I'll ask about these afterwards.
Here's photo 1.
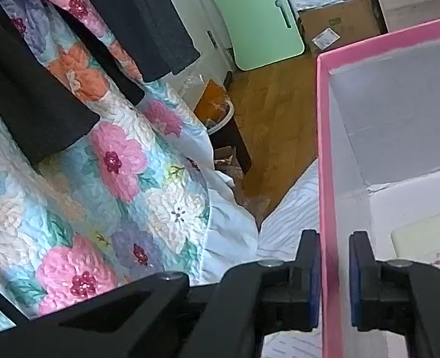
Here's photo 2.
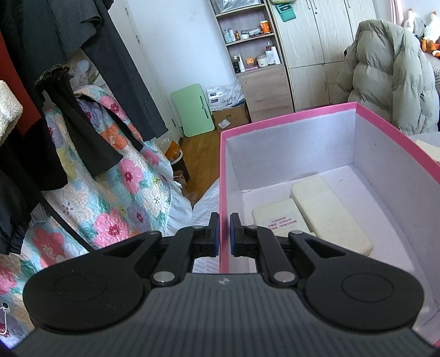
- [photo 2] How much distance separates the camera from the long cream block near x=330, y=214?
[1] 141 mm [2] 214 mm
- [2]
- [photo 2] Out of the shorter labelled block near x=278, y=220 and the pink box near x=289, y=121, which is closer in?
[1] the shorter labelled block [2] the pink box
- [1]
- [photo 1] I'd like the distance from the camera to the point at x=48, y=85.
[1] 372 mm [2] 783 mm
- [2]
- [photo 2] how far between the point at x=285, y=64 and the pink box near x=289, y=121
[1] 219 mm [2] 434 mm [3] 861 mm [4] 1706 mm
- [4]
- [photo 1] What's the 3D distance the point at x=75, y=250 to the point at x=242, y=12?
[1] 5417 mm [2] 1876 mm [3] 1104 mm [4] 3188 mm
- [2]
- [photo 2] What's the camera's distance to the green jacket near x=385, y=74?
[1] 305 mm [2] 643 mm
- [2]
